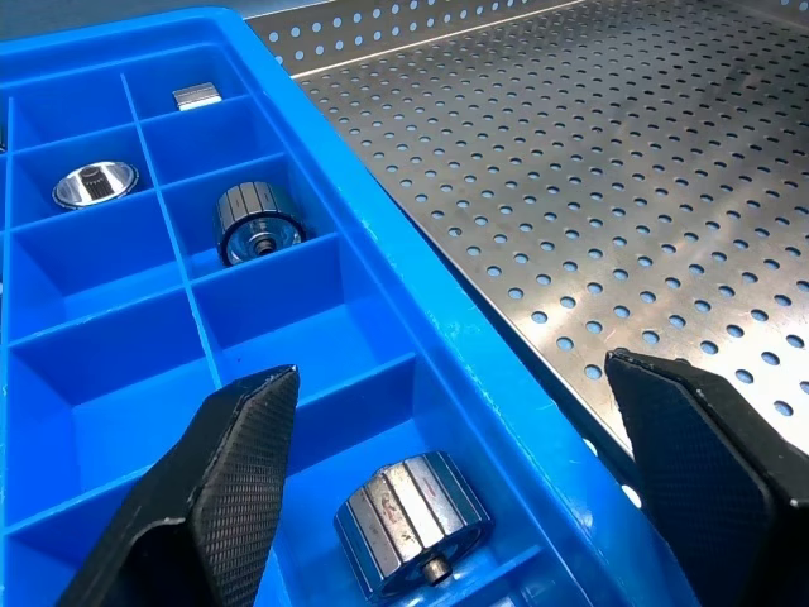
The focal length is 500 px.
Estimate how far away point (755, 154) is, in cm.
28.4
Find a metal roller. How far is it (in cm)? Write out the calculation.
Pixel: (417, 517)
Opposite edges: (347, 554), (476, 495)
Apparent size = √((476 − 347)² + (554 − 495)²) = 142 px
Real size ≈ 3.2 cm
Depth = focal length × real size ÷ apparent size = 500 × 3.2 ÷ 142 = 11.3 cm
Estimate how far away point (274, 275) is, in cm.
16.5
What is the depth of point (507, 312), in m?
0.210
